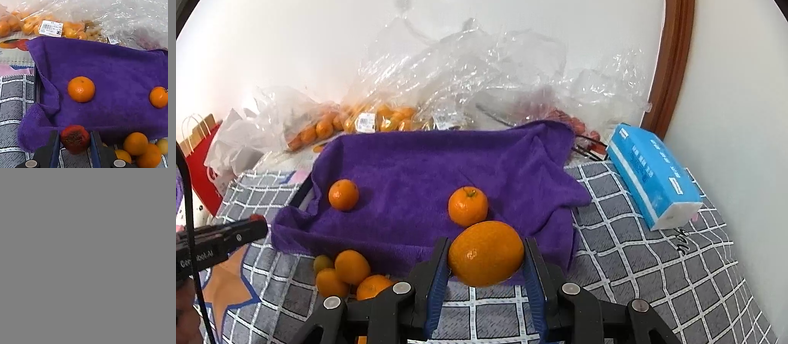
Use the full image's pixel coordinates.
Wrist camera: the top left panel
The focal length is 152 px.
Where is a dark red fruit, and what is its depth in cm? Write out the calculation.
Location: (75, 139)
Endpoints: (63, 145), (88, 132)
Size in the image = √((88 - 63)² + (145 - 132)²) = 28 px
Actual size ≈ 2.2 cm
Depth = focal length · actual size / size in the image = 152 · 2.2 / 28 = 11.9 cm
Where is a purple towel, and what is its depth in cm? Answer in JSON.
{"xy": [109, 78], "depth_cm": 29.4}
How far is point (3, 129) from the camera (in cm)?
18.2
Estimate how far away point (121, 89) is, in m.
0.281
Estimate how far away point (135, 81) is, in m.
0.307
